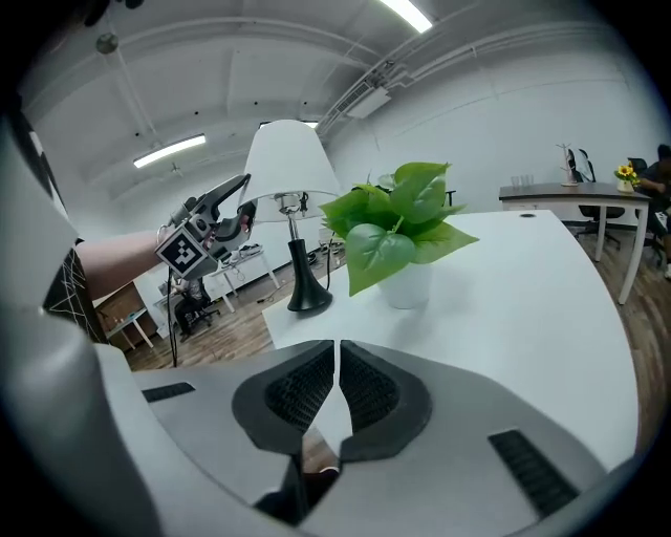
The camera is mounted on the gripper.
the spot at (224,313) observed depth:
8.7 feet
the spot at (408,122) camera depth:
7.7 feet
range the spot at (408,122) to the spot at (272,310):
12.6 feet
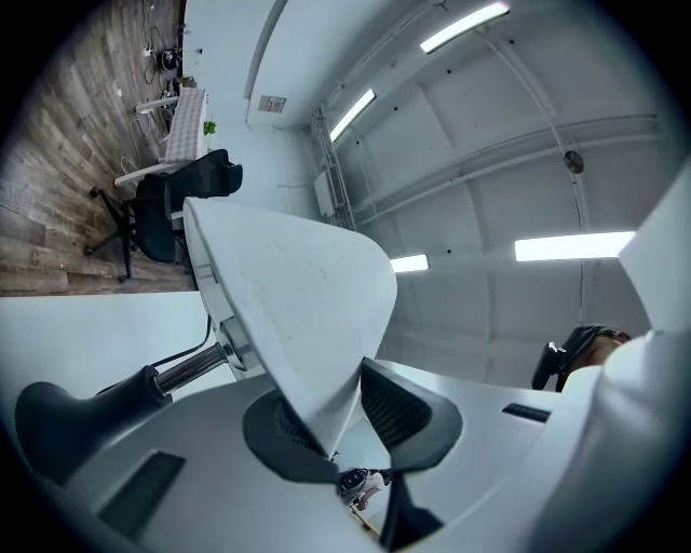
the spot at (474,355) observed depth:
7.9 feet
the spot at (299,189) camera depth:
11.3 feet
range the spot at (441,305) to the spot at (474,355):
3.8 feet
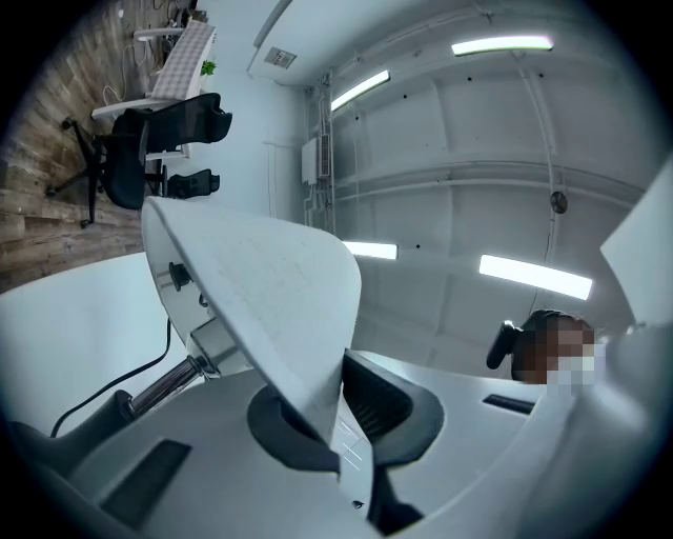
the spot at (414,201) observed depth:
7.7 feet
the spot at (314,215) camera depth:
10.4 feet
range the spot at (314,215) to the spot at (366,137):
6.1 feet
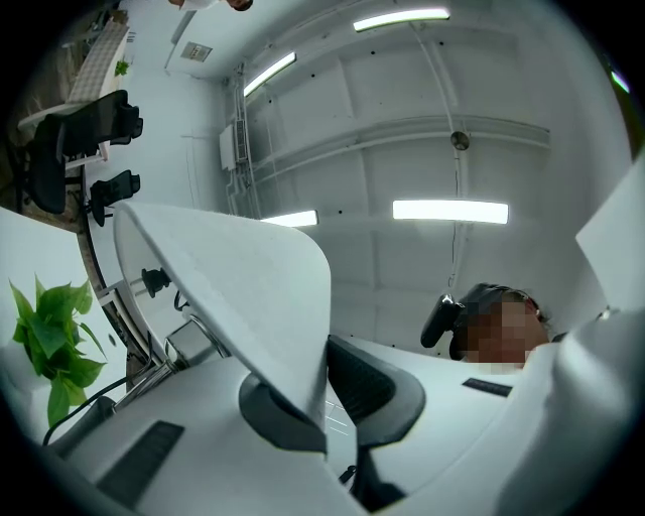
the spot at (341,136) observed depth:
6.5 feet
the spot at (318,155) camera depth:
7.6 feet
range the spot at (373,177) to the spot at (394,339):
11.1 feet
